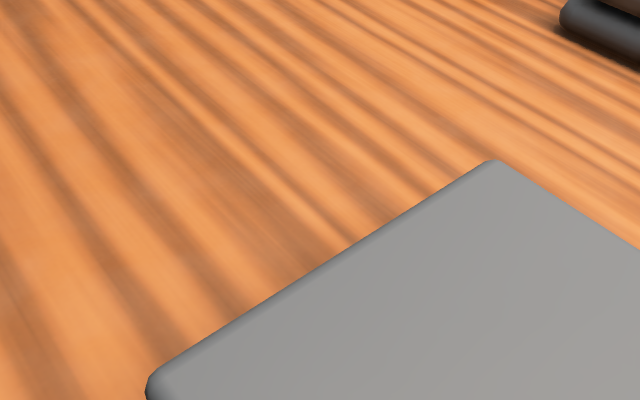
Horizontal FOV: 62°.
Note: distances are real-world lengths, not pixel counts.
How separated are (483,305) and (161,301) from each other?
0.673 ft

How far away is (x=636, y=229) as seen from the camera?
0.449 metres

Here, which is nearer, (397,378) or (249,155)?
(397,378)

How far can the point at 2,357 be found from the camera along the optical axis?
0.313 meters

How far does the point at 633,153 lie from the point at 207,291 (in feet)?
1.427

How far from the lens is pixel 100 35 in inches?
23.21

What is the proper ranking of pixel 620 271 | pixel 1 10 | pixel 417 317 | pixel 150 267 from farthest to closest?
pixel 1 10
pixel 150 267
pixel 620 271
pixel 417 317

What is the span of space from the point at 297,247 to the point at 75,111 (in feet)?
0.831

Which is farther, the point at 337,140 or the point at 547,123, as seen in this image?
the point at 547,123

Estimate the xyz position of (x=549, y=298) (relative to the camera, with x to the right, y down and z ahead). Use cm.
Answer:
(11.6, 5.0, 27.0)

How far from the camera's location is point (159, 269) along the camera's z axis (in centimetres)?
37.0

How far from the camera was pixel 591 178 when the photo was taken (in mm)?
493

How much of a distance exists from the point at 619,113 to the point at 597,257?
1.174 feet

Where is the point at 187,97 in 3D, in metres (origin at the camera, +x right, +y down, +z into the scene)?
(-0.129, -0.100, 0.521)

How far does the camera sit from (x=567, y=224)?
0.312 meters

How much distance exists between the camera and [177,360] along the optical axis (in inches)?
8.94

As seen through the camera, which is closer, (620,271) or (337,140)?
(620,271)

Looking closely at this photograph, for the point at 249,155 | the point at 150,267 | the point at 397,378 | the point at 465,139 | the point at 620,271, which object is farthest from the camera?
the point at 465,139

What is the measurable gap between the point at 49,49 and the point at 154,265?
0.322 m

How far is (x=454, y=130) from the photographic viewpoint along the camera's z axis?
0.527 metres

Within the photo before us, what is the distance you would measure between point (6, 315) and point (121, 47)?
1.113 ft

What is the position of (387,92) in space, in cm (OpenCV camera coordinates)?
(7.1, -11.3, 56.5)

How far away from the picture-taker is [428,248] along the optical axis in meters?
0.287
